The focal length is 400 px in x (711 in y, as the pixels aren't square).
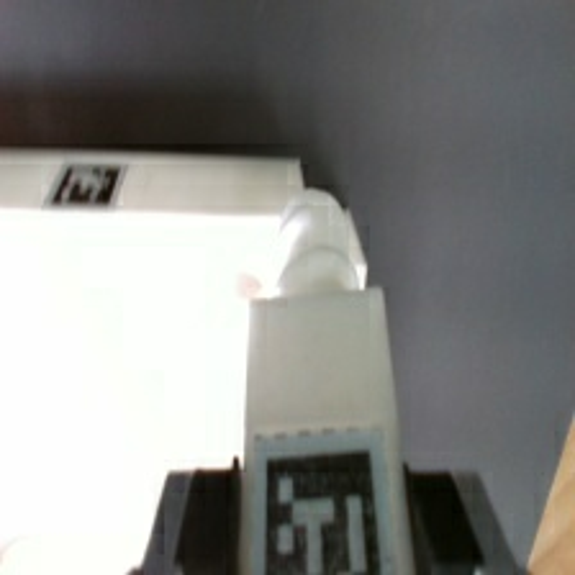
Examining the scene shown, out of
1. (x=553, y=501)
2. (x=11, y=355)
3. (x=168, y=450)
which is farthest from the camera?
(x=553, y=501)

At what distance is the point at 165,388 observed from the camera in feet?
0.662

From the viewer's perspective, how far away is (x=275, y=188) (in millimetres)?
163

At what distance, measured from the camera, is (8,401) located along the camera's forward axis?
19.2cm

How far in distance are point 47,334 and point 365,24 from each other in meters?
0.159

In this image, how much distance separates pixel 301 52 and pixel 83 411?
142 mm

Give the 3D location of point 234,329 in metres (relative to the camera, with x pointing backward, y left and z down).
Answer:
(-0.195, 0.027, 0.013)

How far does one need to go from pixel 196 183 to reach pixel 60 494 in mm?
130

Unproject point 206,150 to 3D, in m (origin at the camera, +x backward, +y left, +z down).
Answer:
(-0.170, 0.036, -0.031)

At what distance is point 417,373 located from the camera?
0.220 m

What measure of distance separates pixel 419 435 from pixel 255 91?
146 mm

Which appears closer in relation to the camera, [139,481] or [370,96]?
[370,96]

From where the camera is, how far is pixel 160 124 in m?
0.165

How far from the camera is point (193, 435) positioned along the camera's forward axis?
0.212m

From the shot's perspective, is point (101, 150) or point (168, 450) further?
point (168, 450)

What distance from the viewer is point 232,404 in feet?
0.685

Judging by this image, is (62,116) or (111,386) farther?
(111,386)

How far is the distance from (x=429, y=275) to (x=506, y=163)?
4.5 centimetres

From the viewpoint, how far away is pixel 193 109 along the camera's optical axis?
165 millimetres

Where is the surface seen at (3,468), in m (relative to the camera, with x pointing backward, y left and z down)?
(-0.203, 0.144, 0.052)

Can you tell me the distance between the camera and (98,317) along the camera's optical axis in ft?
0.609

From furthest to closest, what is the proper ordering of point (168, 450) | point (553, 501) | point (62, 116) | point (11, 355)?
point (553, 501) > point (168, 450) > point (11, 355) > point (62, 116)

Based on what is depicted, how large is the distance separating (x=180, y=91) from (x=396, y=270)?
0.110 meters
